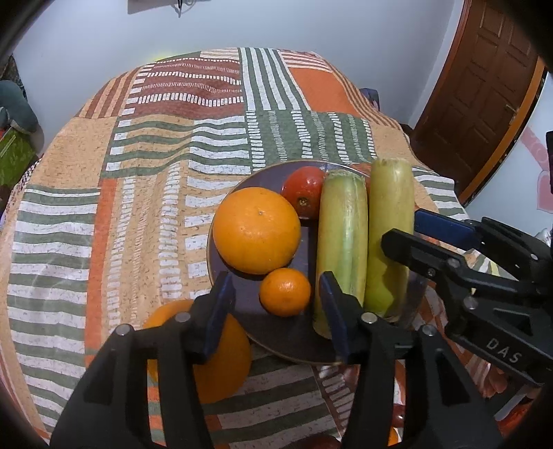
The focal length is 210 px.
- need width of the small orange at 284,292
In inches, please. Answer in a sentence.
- The width across the small orange at 284,292 works out to 1.4 in.
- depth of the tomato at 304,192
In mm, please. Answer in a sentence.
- Measured from the camera, the tomato at 304,192 is 167 mm away.
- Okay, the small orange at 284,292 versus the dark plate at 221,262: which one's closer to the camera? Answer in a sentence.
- Comparing the small orange at 284,292 with the dark plate at 221,262, the nearer to the camera is the small orange.
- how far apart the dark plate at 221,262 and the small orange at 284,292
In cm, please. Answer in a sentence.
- From the dark plate at 221,262 to the small orange at 284,292 it is 5.4 cm.
